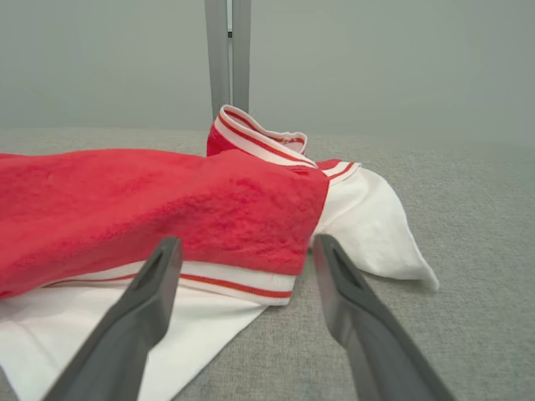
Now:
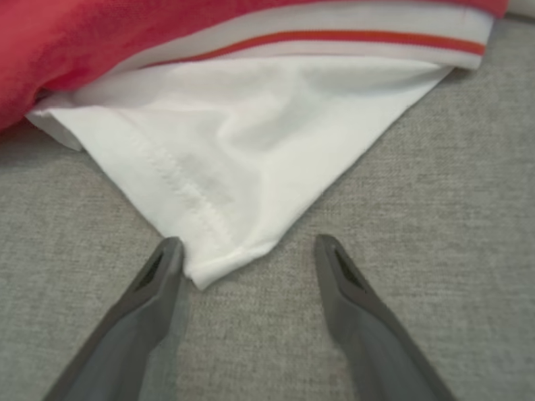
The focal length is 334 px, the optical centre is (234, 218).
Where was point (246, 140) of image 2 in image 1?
hidden
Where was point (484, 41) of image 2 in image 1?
[289, 289]
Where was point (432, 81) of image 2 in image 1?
[258, 312]
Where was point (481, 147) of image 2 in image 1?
[280, 367]
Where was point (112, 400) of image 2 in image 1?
on the gripper
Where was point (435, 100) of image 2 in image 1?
[259, 325]
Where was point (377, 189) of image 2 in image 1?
[210, 399]
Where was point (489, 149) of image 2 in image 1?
[285, 368]
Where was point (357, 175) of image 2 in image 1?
[200, 385]
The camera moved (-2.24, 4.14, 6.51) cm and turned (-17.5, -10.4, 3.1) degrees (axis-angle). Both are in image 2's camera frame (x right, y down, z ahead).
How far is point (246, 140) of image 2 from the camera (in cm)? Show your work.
Same point in image 1: hidden, so can't triangulate
Depth by eye ~ 11.3 cm
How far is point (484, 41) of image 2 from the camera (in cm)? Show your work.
Same point in image 1: (289, 289)
Lens distortion: too large to triangulate
Depth by eye ~ 10.9 cm
